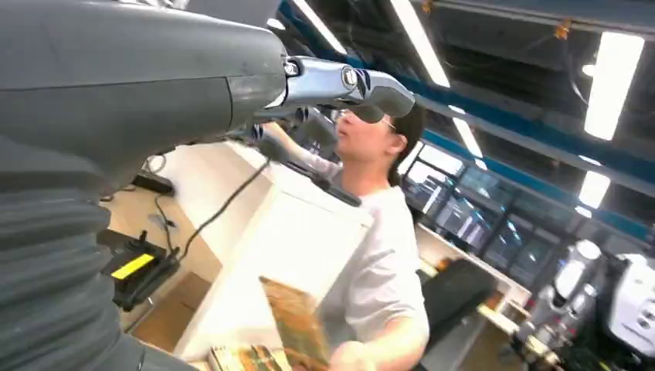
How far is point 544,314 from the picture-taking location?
144.8 centimetres

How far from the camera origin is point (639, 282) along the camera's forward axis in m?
1.260

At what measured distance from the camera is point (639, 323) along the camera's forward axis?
1241 millimetres

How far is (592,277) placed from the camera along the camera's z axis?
1.385m

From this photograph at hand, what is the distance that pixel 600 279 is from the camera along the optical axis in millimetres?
1382

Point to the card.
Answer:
(294, 321)

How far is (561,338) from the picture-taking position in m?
1.398

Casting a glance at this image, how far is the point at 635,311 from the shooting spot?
49.30 inches
